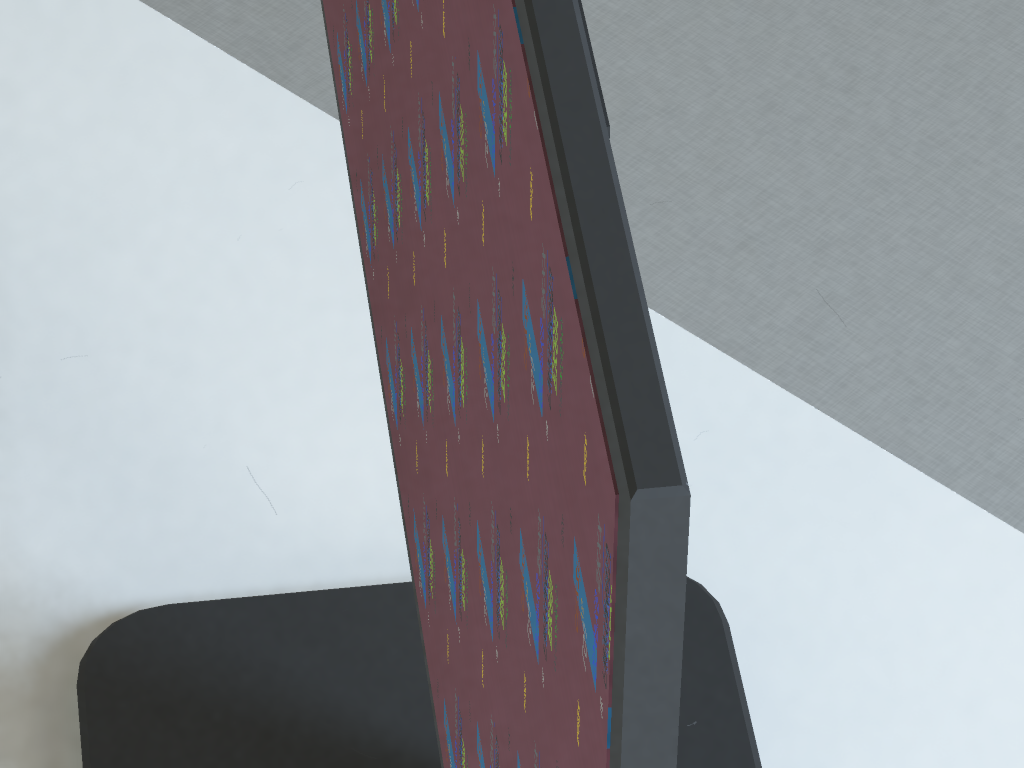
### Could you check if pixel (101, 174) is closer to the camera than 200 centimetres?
yes

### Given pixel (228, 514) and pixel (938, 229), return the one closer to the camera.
pixel (228, 514)

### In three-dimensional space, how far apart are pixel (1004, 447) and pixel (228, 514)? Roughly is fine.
133 centimetres

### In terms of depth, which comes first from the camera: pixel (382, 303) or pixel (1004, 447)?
pixel (382, 303)

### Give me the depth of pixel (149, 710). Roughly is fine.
105 centimetres

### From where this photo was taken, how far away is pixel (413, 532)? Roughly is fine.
93 centimetres

